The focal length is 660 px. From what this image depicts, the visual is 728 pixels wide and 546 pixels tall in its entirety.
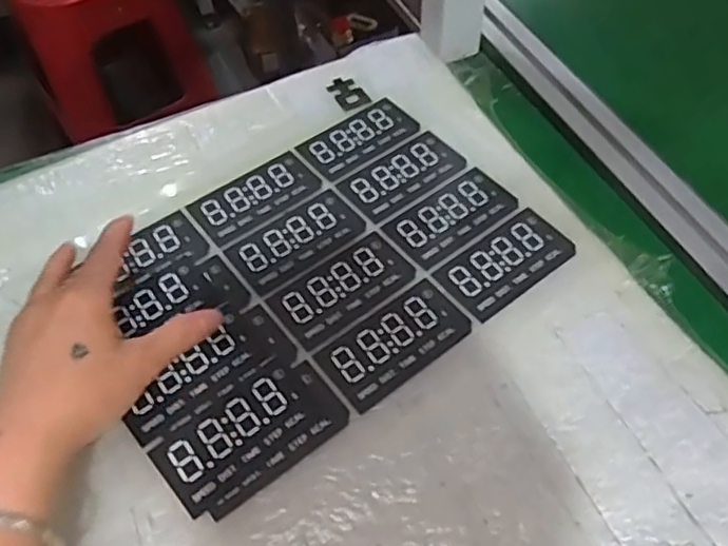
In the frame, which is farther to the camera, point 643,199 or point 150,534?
point 643,199

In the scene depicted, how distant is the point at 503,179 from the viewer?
1.581ft

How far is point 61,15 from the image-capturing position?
4.213 feet

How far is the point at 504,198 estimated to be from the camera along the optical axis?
46.7cm

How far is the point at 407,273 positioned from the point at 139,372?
0.590 ft

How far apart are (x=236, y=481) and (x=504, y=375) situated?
164mm

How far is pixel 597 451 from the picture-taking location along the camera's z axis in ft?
1.17

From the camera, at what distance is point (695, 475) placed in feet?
1.15

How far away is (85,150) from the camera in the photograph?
0.51 m

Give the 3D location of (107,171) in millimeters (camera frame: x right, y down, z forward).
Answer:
(-195, -77, 499)

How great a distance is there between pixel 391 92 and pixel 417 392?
0.885ft

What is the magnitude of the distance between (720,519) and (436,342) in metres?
0.17

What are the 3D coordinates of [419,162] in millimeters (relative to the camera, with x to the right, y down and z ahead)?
(41, -82, 491)

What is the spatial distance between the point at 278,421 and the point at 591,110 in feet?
1.16

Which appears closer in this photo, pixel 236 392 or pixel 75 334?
pixel 75 334

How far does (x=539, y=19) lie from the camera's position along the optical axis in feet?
5.52

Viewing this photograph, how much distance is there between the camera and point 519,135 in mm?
518

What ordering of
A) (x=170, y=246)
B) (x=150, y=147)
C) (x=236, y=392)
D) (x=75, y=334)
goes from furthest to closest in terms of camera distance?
(x=150, y=147) → (x=170, y=246) → (x=236, y=392) → (x=75, y=334)

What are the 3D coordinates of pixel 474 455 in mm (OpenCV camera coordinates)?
(61, 101, 362)

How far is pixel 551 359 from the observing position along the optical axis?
390mm

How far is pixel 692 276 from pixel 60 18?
4.196 feet

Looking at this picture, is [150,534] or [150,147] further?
[150,147]

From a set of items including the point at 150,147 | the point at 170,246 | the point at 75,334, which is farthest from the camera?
the point at 150,147
